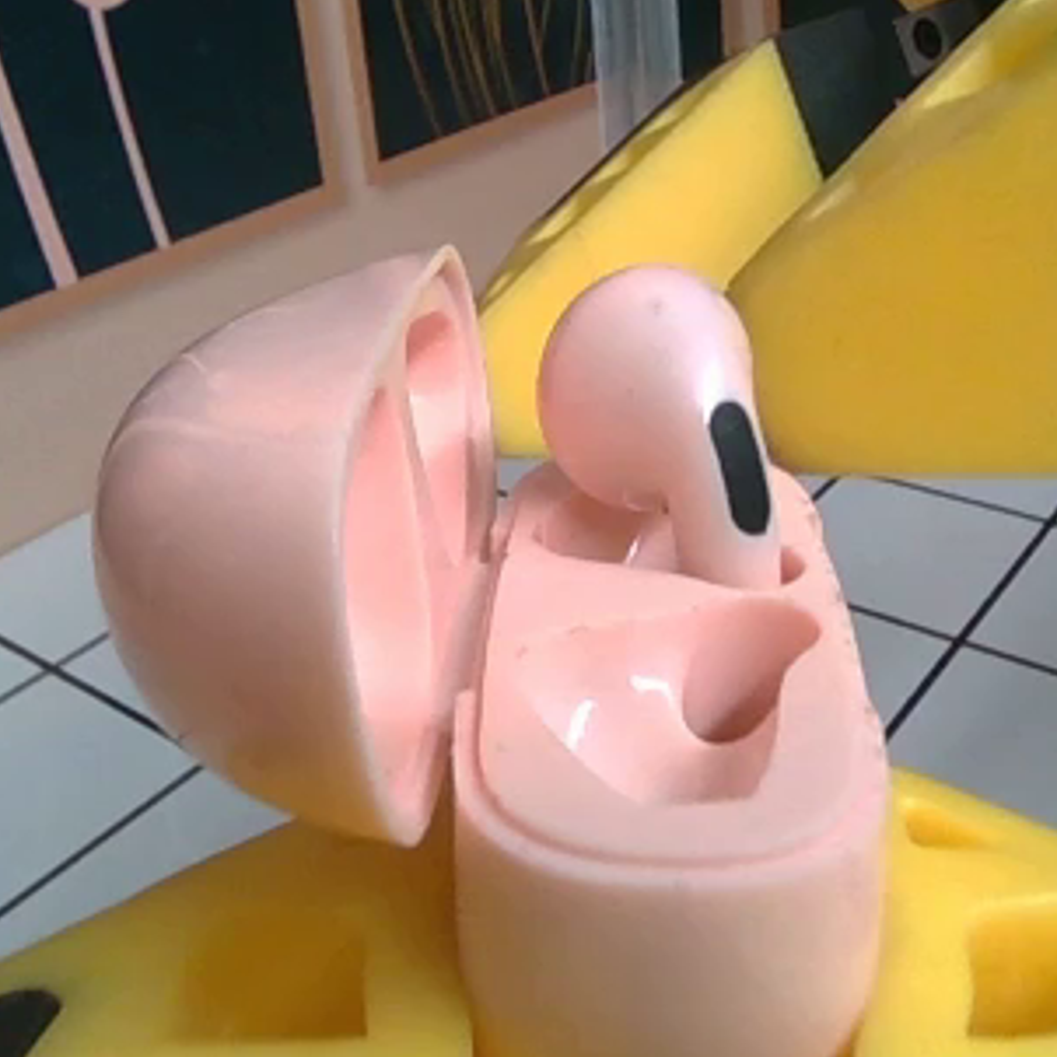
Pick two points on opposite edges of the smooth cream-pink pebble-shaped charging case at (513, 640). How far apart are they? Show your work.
Real size ~ 4.6 cm
Edges: (252, 316), (846, 1055)
Apparent size = sqrt((846 - 252)**2 + (1055 - 316)**2) = 948 px
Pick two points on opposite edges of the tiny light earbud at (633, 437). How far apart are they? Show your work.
Real size ~ 1.2 cm
Edges: (551, 451), (755, 419)
Apparent size = sqrt((755 - 551)**2 + (451 - 419)**2) = 206 px
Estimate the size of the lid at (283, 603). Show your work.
Real size ~ 2.8 cm
Edges: (261, 794), (322, 283)
Apparent size = sqrt((322 - 261)**2 + (794 - 283)**2) = 515 px
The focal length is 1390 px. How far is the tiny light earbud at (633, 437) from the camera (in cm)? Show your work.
Distance from the camera = focal length * real size / apparent size = 1390 * 1.2 / 206 = 8.1 cm
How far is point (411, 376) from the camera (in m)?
0.08
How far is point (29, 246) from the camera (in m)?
0.62
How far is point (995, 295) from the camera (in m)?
0.10
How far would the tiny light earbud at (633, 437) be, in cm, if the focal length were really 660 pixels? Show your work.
Distance from the camera = focal length * real size / apparent size = 660 * 1.2 / 206 = 3.8 cm
